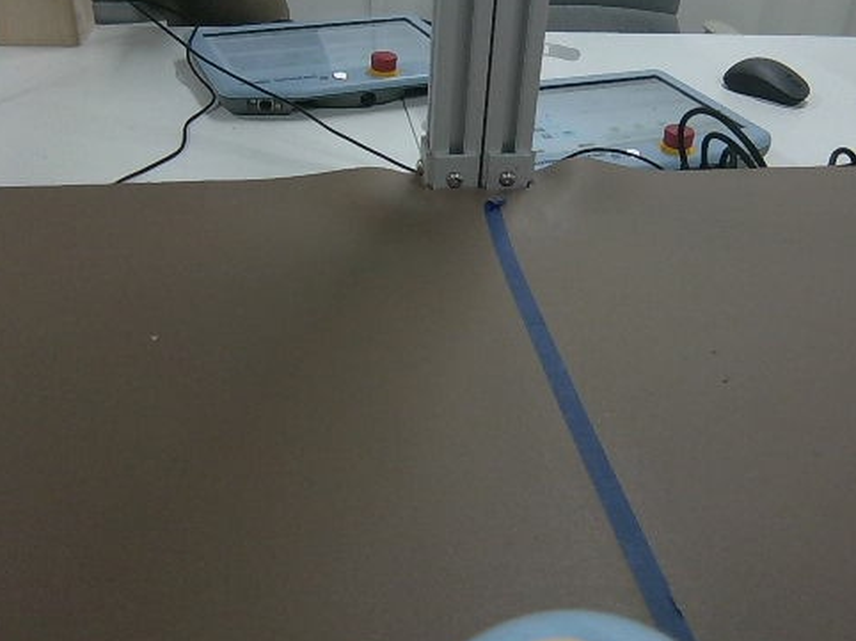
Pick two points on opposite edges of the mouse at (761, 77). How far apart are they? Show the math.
Physical size ≈ 9.7 cm
Edges: (729, 69), (808, 90)
Size in the image = √((808 − 729)² + (90 − 69)²) = 82 px
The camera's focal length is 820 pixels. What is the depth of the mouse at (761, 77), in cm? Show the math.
Depth = focal length × physical size / size in the image = 820 × 9.7 / 82 = 97.0 cm
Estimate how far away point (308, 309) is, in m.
0.384
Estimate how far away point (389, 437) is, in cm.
31.6
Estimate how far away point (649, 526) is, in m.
0.288
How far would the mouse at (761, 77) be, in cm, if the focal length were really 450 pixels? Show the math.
Depth = focal length × physical size / size in the image = 450 × 9.7 / 82 = 53.2 cm
